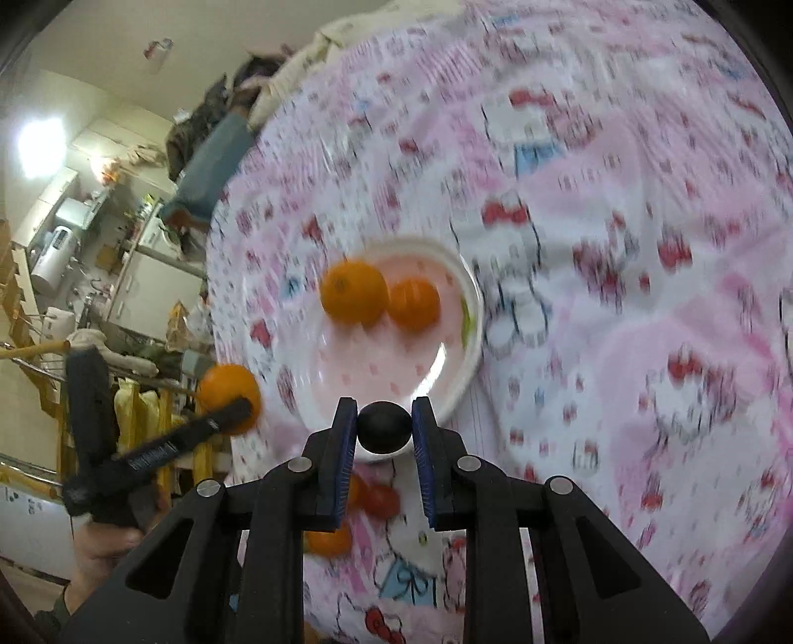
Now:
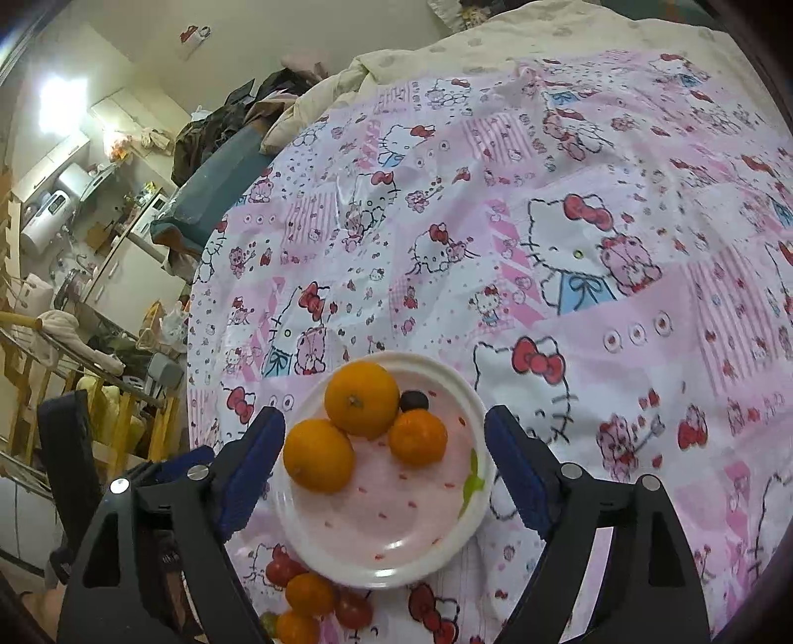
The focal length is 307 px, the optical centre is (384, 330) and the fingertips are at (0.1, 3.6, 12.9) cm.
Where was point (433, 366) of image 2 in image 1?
[416, 241]
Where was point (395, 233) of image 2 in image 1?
[374, 157]
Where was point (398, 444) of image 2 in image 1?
[393, 304]
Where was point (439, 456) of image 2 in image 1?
[436, 318]
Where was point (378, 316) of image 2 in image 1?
[368, 222]
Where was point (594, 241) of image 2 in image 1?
[540, 117]
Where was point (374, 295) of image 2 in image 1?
[363, 208]
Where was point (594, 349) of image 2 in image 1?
[553, 193]
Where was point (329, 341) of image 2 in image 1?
[331, 254]
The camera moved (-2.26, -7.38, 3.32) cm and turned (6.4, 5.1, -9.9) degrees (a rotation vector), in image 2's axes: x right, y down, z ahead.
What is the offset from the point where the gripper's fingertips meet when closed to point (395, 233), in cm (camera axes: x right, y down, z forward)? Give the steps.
Match in image 1: (374, 157)
Lens distortion: too large to triangulate
Depth by eye ~ 34.0 cm
Right of the camera ~ 1.3 cm
Down from the camera ~ -11.2 cm
Offset = (right, down, depth) - fingertips = (1.3, -11.2, 34.0) - (0.1, 3.6, 12.9) = (1.2, -14.8, 21.1) cm
Between the fingers? no
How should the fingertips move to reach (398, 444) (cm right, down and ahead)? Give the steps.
Match in image 1: (393, 304)
Lens distortion: small
Without the rotation = (393, 304) rotated by (-6.4, -5.1, 9.9) degrees = (367, 338)
Disparity in y = 338 - 444 = -106 px
Pixels from centre = 338 - 330 = 8 px
Depth = (focal length * move down - pixels from centre * move ahead) / disparity = (307 * (-7.38) - 8 * 3.32) / (-106) = (-2265.66 - 26.56) / (-106) = -2292.22 / (-106) = 21.6 cm
Right of the camera ~ 1.1 cm
Down from the camera ~ 8.5 cm
Offset = (right, down, depth) - fingertips = (1.1, 8.5, 21.6) - (0.1, 3.6, 12.9) = (1.0, 4.9, 8.7) cm
Between the fingers? no
